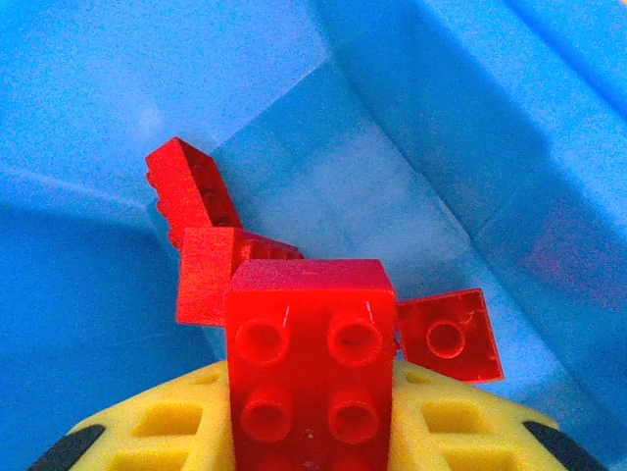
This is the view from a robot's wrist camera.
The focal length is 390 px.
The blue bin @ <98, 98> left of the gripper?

Yes.

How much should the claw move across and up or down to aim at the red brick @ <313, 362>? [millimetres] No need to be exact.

0 right; 21 up

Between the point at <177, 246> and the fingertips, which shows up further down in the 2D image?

The fingertips.

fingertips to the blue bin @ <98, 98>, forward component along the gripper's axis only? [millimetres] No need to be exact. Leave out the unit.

80

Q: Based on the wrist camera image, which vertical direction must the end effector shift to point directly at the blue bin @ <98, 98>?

up

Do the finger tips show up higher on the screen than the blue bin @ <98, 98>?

No.

